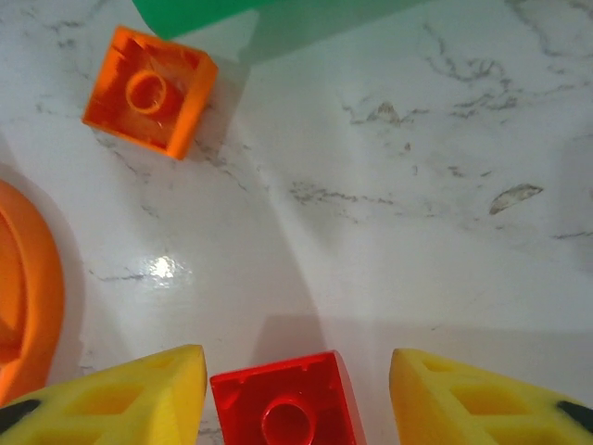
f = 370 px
Input: Based on the image, should the gripper go left or right to approach the small orange square located at (153, 87)?
Output: Left.
Input: Compared with the small orange square located at (153, 87), is the small red studded plastic brick located at (297, 400) on the right or the left in the picture?
Output: Right.
Input: In the photo, compared with the small orange square located at (153, 87), is the small red studded plastic brick located at (297, 400) down or up?
Output: Down.
